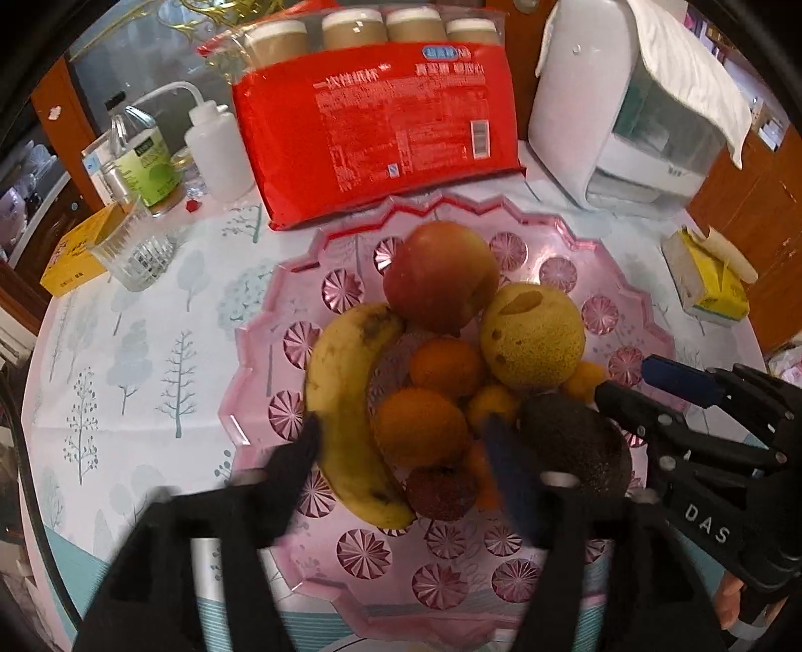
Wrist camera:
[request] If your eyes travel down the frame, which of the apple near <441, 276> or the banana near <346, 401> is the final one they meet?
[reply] The banana
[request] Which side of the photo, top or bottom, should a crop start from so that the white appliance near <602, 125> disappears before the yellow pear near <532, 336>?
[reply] Top
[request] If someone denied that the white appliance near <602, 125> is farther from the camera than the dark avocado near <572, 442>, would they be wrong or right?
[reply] Wrong
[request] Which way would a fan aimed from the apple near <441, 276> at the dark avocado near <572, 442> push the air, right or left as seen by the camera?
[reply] Right
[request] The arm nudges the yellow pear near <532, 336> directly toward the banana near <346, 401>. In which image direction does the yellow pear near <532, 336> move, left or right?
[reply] Left
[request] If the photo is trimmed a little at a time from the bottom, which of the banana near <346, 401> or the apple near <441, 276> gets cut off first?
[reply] The banana
